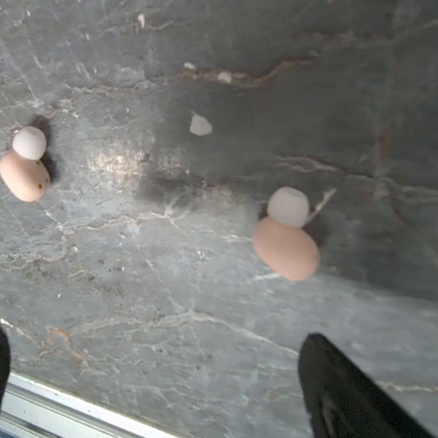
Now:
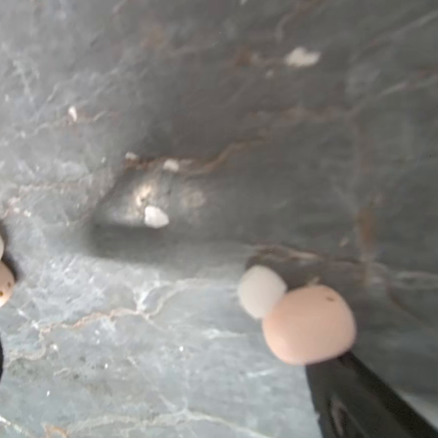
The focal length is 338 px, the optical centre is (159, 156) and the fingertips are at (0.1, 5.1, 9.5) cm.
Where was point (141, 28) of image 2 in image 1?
out of view
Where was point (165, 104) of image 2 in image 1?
[230, 19]
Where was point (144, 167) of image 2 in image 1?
[200, 77]
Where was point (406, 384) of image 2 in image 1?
[390, 285]
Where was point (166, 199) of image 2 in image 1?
[213, 109]
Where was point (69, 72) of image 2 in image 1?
out of view
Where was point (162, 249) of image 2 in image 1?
[200, 156]
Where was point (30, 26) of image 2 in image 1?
out of view
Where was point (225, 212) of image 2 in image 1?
[265, 124]
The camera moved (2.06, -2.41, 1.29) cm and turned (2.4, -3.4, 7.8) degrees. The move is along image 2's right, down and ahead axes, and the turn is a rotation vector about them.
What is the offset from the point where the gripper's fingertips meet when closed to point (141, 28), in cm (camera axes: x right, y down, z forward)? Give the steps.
In image 1: out of view, so can't triangulate
Depth: about 8.2 cm
Right of the camera: about -0.4 cm
Down from the camera: about -2.9 cm
Offset = (right, down, depth) - fingertips = (-0.4, -2.9, 8.2) - (0.1, 5.1, 9.5) = (-0.5, -8.0, -1.3) cm
Between the fingers? no
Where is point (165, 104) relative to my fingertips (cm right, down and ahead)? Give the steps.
In image 1: (230, 19)
Lens distortion: small
With the camera's turn undone = (230, 19) rotated by (-2.4, 3.4, -7.8) degrees = (231, 24)
Parallax in y = 24 - 104 = -80 px
Pixels from centre = 24 - 156 = -132 px
Depth = (focal length * move down - pixels from centre * move ahead) / parallax = (338 * (-2.41) - (-132) * 1.29) / (-80) = (-814.58 - (-170.28)) / (-80) = -644.3 / (-80) = 8.1 cm
Right of the camera = (x - centre x) * depth / focal length = (165 - 159) * 8.1 / 338 = 0.1 cm
Down from the camera = (y - centre y) * depth / focal length = (104 - 156) * 8.1 / 338 = -1.2 cm
Offset = (right, down, depth) - fingertips = (0.1, -1.2, 8.1) - (0.1, 5.1, 9.5) = (0.0, -6.3, -1.4) cm
Between the fingers? no
